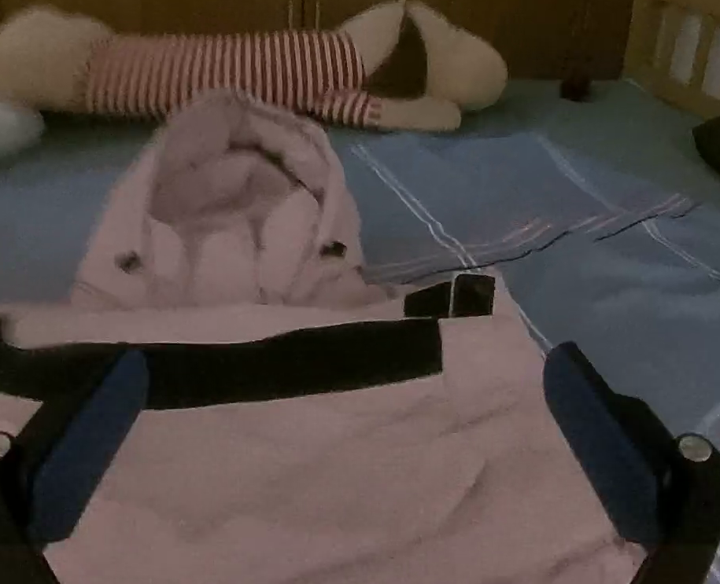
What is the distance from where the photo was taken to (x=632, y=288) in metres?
0.489

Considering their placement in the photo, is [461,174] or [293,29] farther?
[293,29]

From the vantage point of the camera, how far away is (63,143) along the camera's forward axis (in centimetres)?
70.6

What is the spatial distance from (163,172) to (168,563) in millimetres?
375

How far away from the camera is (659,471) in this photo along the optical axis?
0.071 m

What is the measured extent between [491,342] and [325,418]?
0.362ft

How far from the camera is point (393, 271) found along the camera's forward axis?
1.659ft

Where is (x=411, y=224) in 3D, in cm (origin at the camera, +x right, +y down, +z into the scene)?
(6.3, -8.1, 58.3)

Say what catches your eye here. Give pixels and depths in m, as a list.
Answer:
- blue striped bed sheet (619, 275): 0.508 m

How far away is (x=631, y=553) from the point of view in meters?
0.228

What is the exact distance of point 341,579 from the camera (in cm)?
20.5

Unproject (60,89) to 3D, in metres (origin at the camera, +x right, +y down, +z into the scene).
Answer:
(-0.527, -0.337, 0.680)

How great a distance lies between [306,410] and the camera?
0.262m

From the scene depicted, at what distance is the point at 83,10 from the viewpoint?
846 mm

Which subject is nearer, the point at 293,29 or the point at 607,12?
the point at 293,29

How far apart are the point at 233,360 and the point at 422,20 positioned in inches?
31.63

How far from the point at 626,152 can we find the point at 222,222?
81.6 centimetres

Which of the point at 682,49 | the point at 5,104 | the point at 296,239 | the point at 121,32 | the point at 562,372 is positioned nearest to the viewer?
the point at 562,372
